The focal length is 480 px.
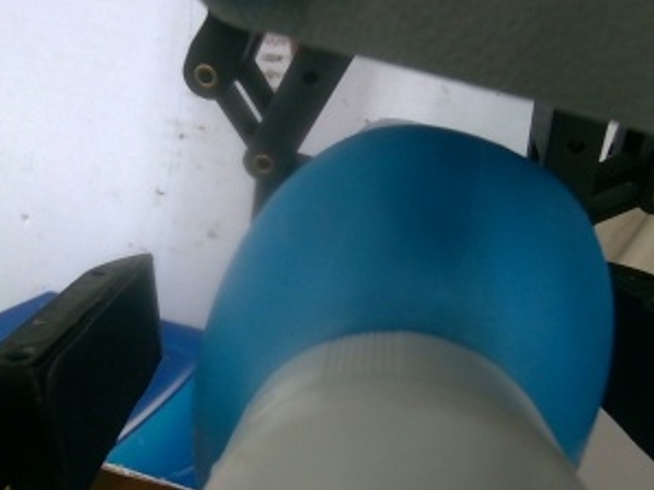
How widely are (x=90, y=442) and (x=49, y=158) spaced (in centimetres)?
35.1

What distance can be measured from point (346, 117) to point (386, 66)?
4.3 centimetres

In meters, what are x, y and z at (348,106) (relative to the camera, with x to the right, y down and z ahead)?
(0.015, -0.098, 0.335)

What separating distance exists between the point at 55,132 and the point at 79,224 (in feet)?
0.235

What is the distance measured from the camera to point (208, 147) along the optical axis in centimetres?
34.8

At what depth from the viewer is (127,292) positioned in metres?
0.084

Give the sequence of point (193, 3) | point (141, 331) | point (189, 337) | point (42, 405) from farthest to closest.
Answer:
point (189, 337)
point (193, 3)
point (141, 331)
point (42, 405)

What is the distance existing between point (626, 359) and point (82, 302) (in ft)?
0.301

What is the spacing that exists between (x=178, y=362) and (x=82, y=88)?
21.4 centimetres

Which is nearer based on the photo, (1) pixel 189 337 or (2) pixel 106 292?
(2) pixel 106 292

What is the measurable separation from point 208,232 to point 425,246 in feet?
1.028

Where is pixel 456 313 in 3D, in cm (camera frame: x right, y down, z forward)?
(1.7, 0.9, 6.2)

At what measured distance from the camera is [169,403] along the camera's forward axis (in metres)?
0.291

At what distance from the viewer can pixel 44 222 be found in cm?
36.9

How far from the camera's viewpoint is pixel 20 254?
37.6cm

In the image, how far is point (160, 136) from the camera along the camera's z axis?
1.145ft

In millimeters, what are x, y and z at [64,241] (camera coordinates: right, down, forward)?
(-209, -3, 371)

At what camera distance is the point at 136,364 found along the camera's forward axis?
0.088m

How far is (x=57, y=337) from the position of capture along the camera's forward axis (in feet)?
0.219

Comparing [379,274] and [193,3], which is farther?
[193,3]

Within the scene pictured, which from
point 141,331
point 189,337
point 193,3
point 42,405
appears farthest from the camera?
point 189,337

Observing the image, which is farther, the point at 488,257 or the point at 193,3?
the point at 193,3

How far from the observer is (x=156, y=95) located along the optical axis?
1.127ft
